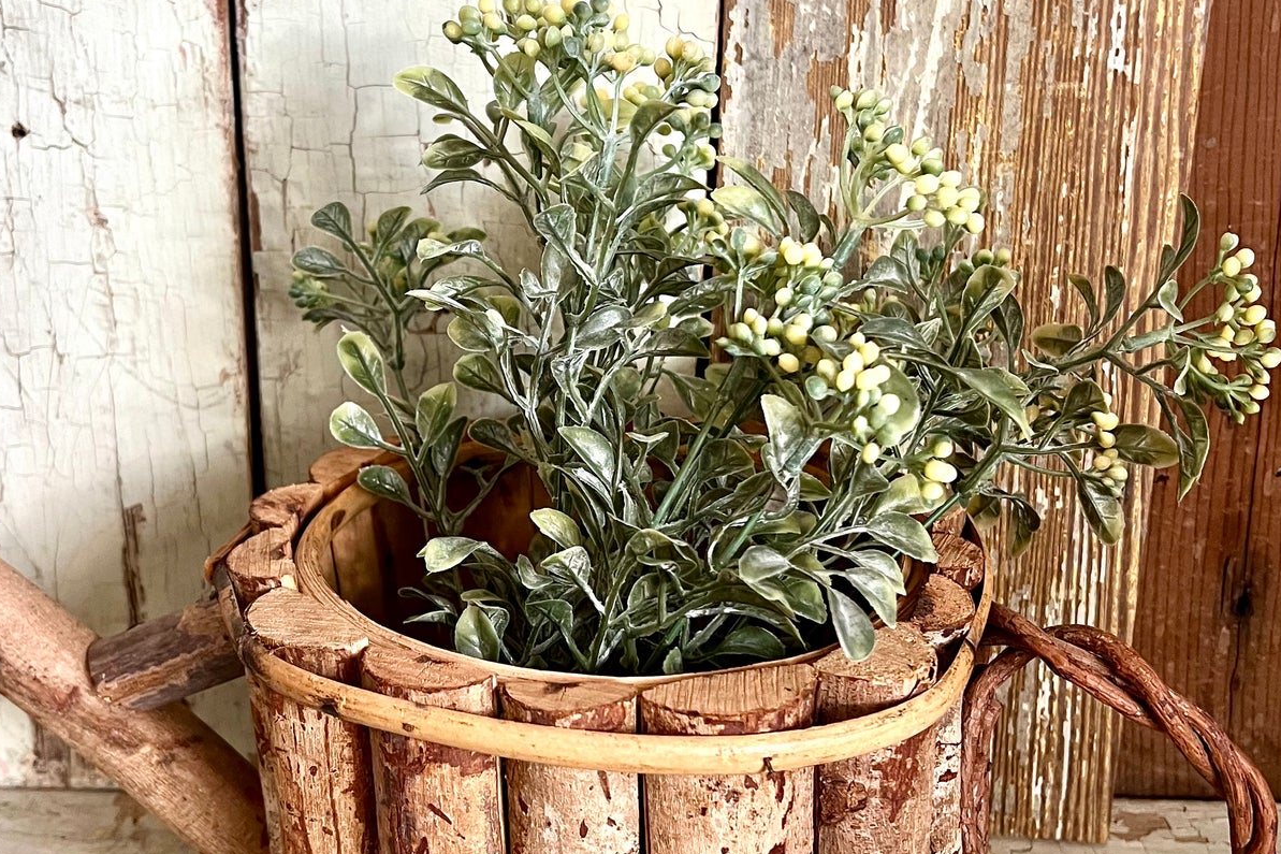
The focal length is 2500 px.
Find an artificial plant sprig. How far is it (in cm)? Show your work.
Location: (730, 363)
Opposite edges: (304, 307), (1252, 410)
Size in the image = √((1252 − 304)² + (410 − 307)²) = 954 px
Real size ≈ 23.2 cm
Distance from the camera = focal length × real size / size in the image = 2500 × 23.2 / 954 = 60.8 cm
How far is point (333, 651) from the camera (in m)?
0.59
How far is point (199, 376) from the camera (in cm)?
76.7
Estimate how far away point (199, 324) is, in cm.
76.1
